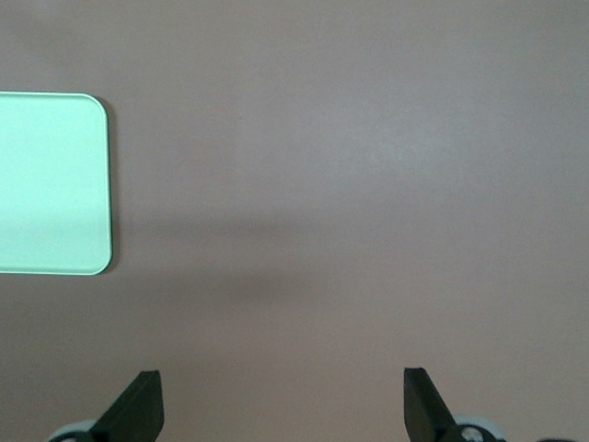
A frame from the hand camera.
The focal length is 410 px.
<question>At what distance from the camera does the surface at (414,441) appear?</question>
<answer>About 13.0 centimetres</answer>
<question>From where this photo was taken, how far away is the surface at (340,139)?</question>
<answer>About 59.5 centimetres</answer>
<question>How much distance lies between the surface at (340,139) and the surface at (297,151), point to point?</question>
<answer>About 6.5 centimetres</answer>
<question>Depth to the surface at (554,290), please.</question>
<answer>About 60.3 centimetres</answer>
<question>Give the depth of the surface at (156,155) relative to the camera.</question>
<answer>About 61.2 centimetres</answer>
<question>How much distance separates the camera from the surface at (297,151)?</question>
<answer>About 60.0 centimetres</answer>
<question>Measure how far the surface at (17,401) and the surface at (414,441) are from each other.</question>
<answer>About 75.7 centimetres</answer>
